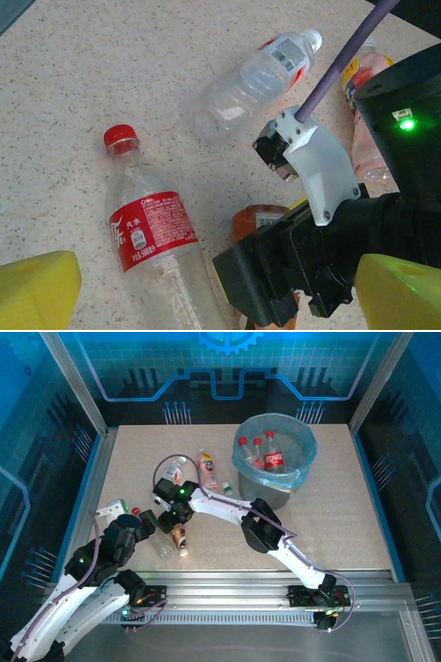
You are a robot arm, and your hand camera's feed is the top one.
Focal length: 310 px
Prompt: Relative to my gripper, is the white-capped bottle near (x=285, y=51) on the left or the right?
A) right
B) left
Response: A

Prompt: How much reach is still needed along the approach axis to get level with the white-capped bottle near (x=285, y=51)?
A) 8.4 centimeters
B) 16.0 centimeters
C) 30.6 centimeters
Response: C

